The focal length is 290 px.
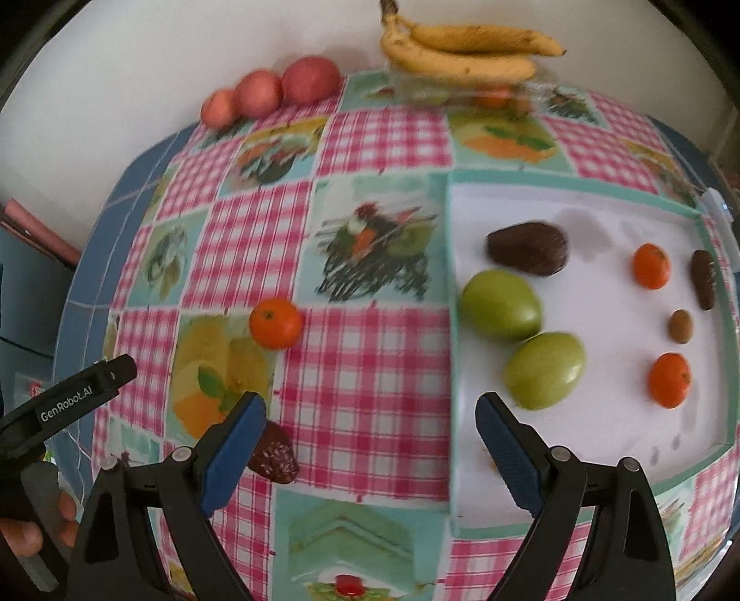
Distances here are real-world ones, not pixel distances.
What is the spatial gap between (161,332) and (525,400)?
307 millimetres

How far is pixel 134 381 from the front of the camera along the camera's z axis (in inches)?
8.64

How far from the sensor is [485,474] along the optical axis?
142mm

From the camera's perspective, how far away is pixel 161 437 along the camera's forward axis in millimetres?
194

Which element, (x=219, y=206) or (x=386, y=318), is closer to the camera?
(x=386, y=318)

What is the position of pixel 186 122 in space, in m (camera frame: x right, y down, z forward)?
(-0.369, -0.394, 0.383)

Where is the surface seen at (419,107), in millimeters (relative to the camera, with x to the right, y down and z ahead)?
(57, -239, 255)

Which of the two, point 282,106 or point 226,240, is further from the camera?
point 282,106

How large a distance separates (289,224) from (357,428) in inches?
6.86

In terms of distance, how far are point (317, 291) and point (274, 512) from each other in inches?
6.54

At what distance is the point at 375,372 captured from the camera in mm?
179

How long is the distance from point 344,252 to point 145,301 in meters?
0.239

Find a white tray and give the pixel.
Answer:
(601, 438)

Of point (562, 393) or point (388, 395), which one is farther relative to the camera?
point (388, 395)

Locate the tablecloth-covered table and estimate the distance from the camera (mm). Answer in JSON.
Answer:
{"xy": [370, 370], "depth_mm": 180}

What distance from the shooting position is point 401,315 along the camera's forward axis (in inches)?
7.35

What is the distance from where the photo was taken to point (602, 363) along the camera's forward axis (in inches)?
5.62

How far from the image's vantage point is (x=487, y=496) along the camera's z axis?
0.138 m

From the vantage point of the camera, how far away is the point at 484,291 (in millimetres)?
144
